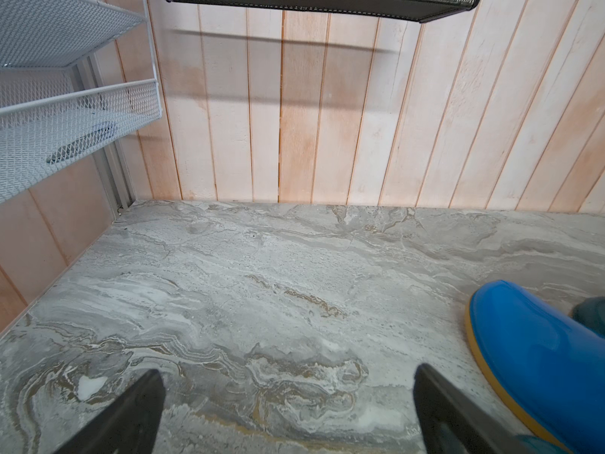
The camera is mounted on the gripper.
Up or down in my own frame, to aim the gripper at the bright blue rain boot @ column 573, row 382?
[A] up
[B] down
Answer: B
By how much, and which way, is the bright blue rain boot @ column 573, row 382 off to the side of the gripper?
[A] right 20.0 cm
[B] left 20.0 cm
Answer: A
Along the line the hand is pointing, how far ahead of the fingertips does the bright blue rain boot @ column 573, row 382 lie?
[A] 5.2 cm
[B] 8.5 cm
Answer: A
